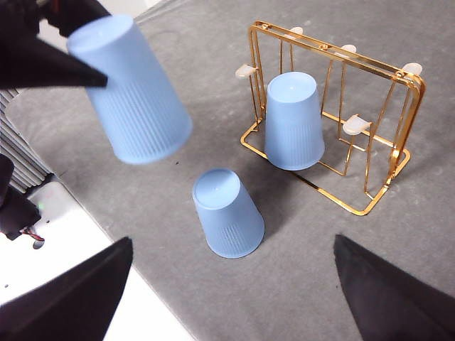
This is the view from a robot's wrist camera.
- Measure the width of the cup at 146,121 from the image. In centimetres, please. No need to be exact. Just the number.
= 6
